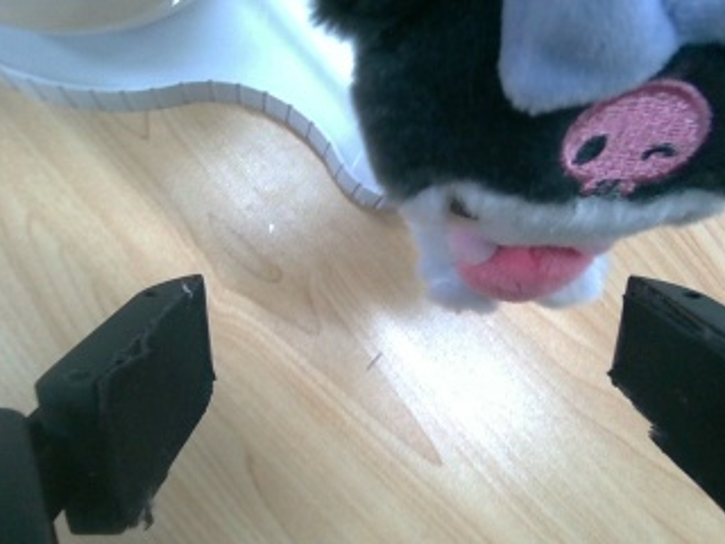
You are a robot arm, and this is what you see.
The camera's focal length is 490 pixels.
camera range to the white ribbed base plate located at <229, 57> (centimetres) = 18.7
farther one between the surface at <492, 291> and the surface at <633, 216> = surface at <492, 291>
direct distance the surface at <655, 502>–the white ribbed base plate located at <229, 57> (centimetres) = 25.8
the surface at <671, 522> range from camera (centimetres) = 21.4
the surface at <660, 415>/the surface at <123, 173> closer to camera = surface at <660, 415>
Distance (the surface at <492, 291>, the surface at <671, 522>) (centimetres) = 17.9
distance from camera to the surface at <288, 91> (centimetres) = 19.0
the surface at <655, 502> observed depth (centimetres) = 21.4
